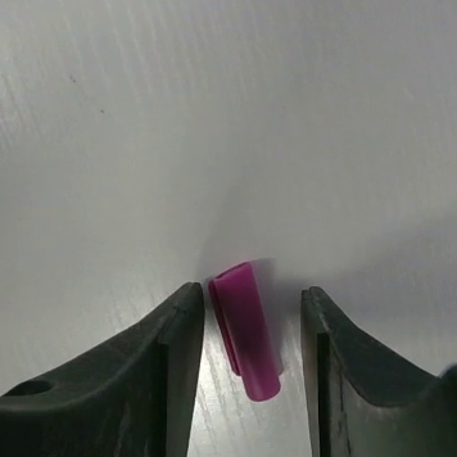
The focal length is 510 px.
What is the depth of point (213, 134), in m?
0.141
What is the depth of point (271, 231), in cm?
14.7
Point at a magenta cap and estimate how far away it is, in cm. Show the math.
Position in the image: (234, 292)
Opposite edges: (224, 339), (267, 327)
Span in pixels = sqrt((267 - 224)^2 + (339 - 327)^2) = 45 px
Physical span: about 1.4 cm
Distance from the camera = focal length * physical span / span in pixels = 510 * 1.4 / 45 = 15.9 cm
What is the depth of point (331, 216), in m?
0.145
